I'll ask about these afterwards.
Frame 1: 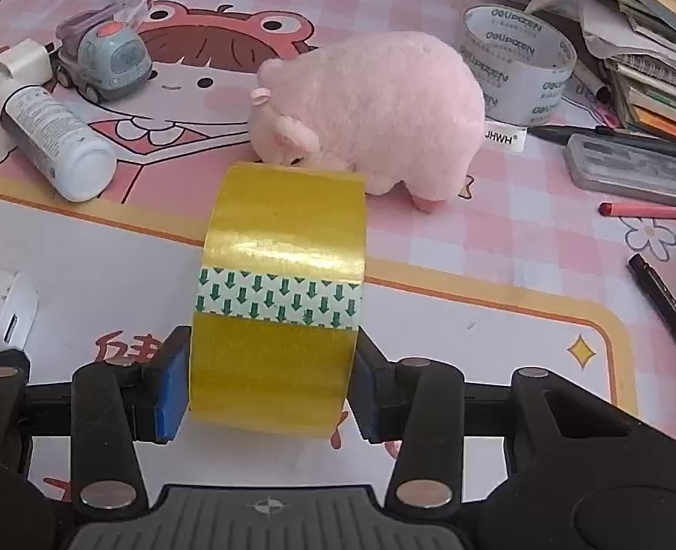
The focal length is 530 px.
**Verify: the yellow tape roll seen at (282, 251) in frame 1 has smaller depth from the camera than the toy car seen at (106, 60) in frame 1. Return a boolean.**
True

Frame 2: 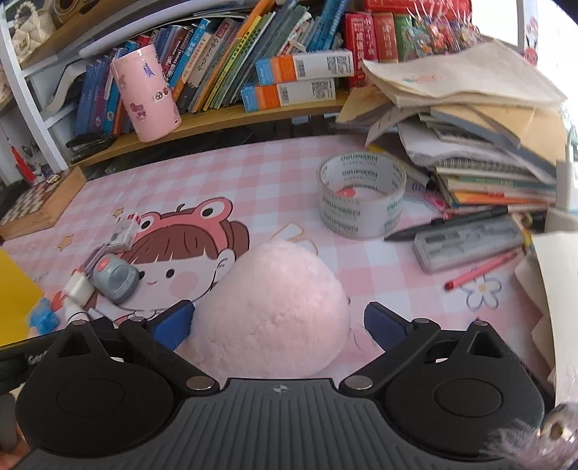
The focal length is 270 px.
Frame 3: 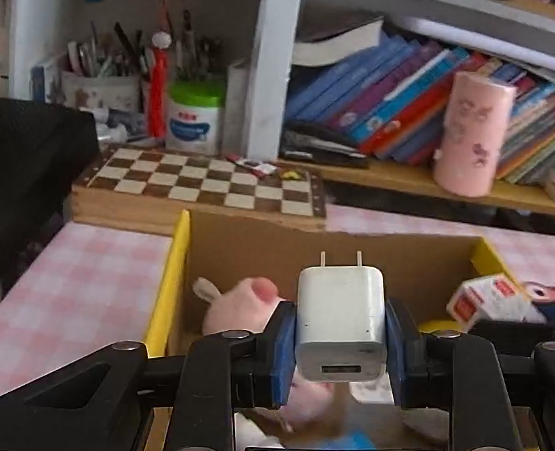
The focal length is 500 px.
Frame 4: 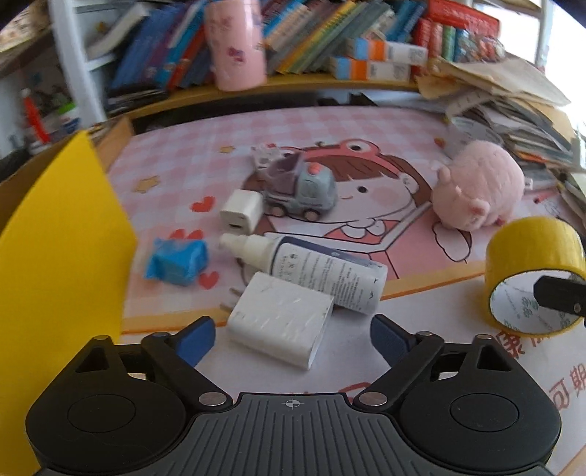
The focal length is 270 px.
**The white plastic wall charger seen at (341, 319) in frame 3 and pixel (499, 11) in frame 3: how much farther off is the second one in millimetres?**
Pixel (499, 11) in frame 3 is 524mm farther back.

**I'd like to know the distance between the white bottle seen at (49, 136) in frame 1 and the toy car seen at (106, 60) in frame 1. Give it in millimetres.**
approx 68mm

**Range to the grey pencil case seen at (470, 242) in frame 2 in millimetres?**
Estimated at 189mm.

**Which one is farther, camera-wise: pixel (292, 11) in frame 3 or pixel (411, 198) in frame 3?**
Pixel (411, 198) in frame 3, it's more distant.

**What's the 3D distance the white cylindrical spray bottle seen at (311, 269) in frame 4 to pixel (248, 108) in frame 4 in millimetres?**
Roughly 395mm in a straight line.

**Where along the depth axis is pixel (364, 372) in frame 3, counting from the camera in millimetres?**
Estimated at 125mm.

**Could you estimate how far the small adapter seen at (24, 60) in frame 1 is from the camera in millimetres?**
257mm, roughly.

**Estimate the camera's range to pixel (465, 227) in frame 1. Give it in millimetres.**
Its depth is about 256mm.

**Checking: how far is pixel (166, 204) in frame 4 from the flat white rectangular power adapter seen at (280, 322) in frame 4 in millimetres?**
Estimated: 185mm.

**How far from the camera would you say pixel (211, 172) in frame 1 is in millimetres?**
Roughly 255mm.

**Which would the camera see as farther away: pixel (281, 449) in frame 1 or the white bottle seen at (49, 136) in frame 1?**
Looks like the white bottle seen at (49, 136) in frame 1.

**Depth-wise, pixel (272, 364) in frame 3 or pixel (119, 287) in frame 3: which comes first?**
Pixel (272, 364) in frame 3 is the nearer one.

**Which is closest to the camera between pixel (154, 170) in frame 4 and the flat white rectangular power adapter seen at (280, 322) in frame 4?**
Should be the flat white rectangular power adapter seen at (280, 322) in frame 4.

